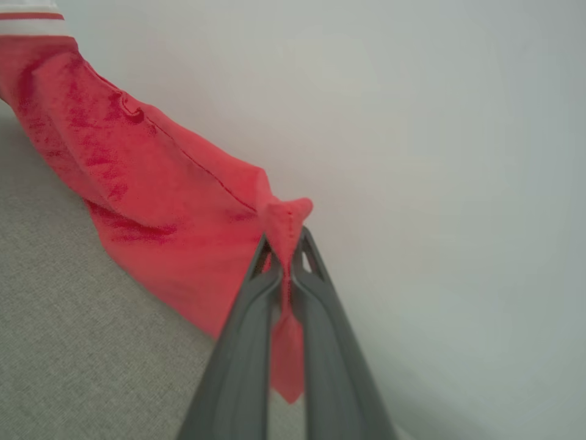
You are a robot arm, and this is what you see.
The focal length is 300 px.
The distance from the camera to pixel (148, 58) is 0.338 m.
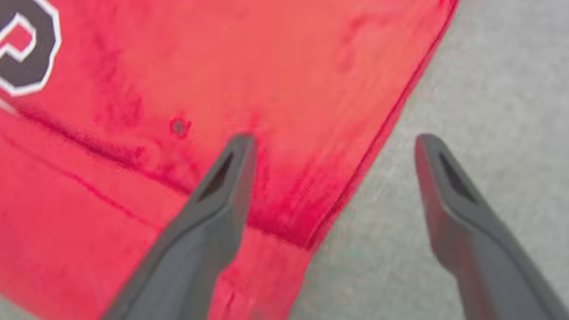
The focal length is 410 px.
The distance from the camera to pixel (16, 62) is 0.201 m.
